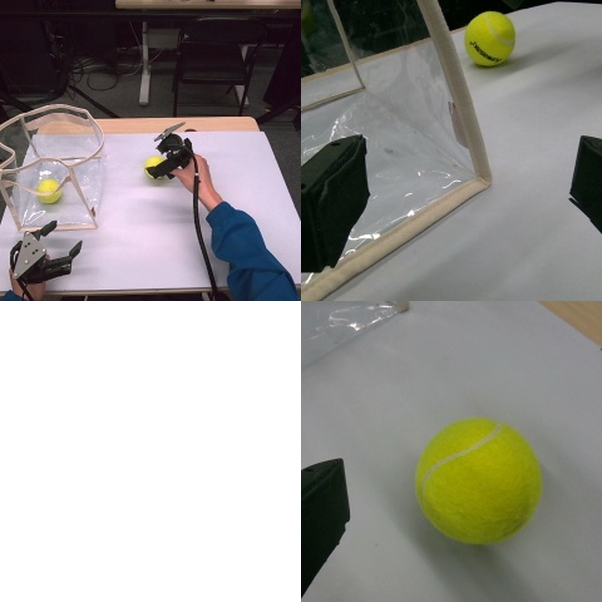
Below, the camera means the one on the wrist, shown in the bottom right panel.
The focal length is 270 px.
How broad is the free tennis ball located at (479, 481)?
6.1 centimetres
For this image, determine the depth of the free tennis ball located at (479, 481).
11.6 centimetres
